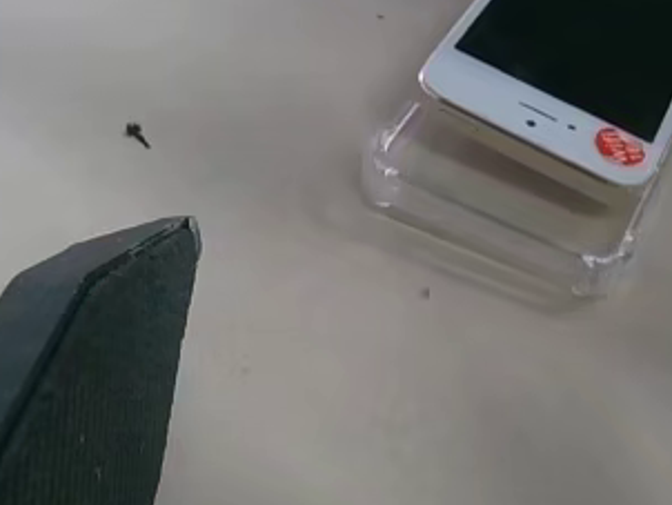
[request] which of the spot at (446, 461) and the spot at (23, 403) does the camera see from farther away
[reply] spot at (446, 461)
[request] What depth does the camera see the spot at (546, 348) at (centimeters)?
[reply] 15.3
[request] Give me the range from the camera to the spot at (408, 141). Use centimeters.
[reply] 18.6
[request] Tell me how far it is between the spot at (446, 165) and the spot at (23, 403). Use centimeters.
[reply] 12.9
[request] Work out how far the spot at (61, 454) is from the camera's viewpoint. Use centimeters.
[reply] 6.9
